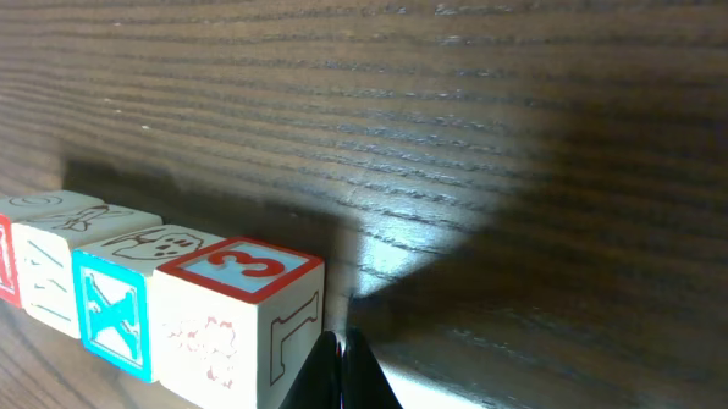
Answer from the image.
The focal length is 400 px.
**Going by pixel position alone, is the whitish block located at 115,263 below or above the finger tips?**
In the frame, the whitish block located at 115,263 is above the finger tips.

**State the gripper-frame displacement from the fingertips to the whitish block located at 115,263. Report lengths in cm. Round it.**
5 centimetres left, 2 centimetres up and 1 centimetre forward.

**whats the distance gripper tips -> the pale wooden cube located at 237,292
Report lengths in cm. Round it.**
Around 3 centimetres.

